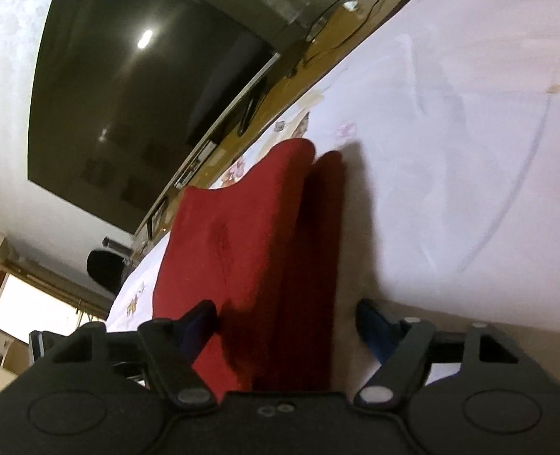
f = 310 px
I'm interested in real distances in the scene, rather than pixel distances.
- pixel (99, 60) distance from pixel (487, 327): 1.033 m
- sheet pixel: (482, 167)
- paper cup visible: no
